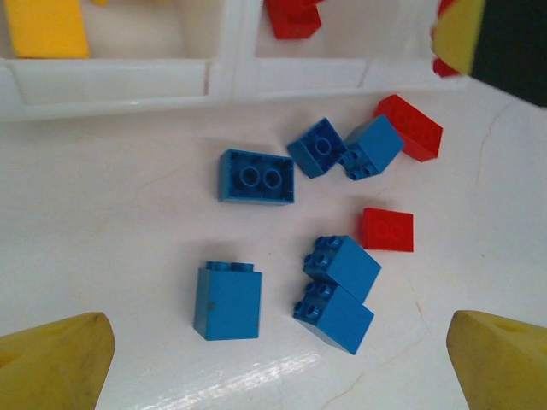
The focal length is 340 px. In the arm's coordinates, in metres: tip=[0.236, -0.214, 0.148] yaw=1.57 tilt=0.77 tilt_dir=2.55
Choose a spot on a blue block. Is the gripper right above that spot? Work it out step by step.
Blue block: at (226, 315)
Where the gripper would land: (179, 292)
Error right in the picture ≈ 0.020 m
Error up in the picture ≈ -0.011 m
Picture right, in the arm's axes = (cos(yaw), sin(yaw)) = (cos(1.57), sin(1.57)) = (0.001, 1.000)
Picture up, in the arm's axes = (-sin(yaw), cos(yaw)) = (-1.000, 0.001)
Move = error right * picture right + error up * picture up = 0.020 * (0.001, 1.000) + (-0.011) * (-1.000, 0.001) = (0.011, 0.020) m
New position = tip + move = (0.236, -0.214) + (0.011, 0.020) = (0.247, -0.194) m
Length of the move = sqrt(0.011^2 + 0.020^2) = 0.023 m
Lined up (within 0.02 m)? 0.023 >= 0.02, so no
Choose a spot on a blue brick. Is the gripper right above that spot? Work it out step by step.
Blue brick: at (327, 311)
Where the gripper would land: (179, 292)
Error right in the picture ≈ 0.089 m
Error up in the picture ≈ -0.014 m
Picture right, in the arm's axes = (cos(yaw), sin(yaw)) = (cos(1.57), sin(1.57)) = (0.001, 1.000)
Picture up, in the arm's axes = (-sin(yaw), cos(yaw)) = (-1.000, 0.001)
Move = error right * picture right + error up * picture up = 0.089 * (0.001, 1.000) + (-0.014) * (-1.000, 0.001) = (0.014, 0.089) m
New position = tip + move = (0.236, -0.214) + (0.014, 0.089) = (0.250, -0.125) m
Length of the move = sqrt(0.014^2 + 0.089^2) = 0.090 m
Lined up (within 0.02 m)? 0.090 >= 0.02, so no
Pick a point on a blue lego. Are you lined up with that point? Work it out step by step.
Blue lego: at (320, 149)
Where the gripper would land: (179, 292)
Error right in the picture ≈ 0.097 m
Error up in the picture ≈ 0.101 m
Picture right, in the arm's axes = (cos(yaw), sin(yaw)) = (cos(1.57), sin(1.57)) = (0.001, 1.000)
Picture up, in the arm's axes = (-sin(yaw), cos(yaw)) = (-1.000, 0.001)
Move = error right * picture right + error up * picture up = 0.097 * (0.001, 1.000) + 0.101 * (-1.000, 0.001) = (-0.101, 0.097) m
New position = tip + move = (0.236, -0.214) + (-0.101, 0.097) = (0.135, -0.117) m
Length of the move = sqrt((-0.101)^2 + 0.097^2) = 0.140 m
Lined up (within 0.02 m)? 0.140 >= 0.02, so no
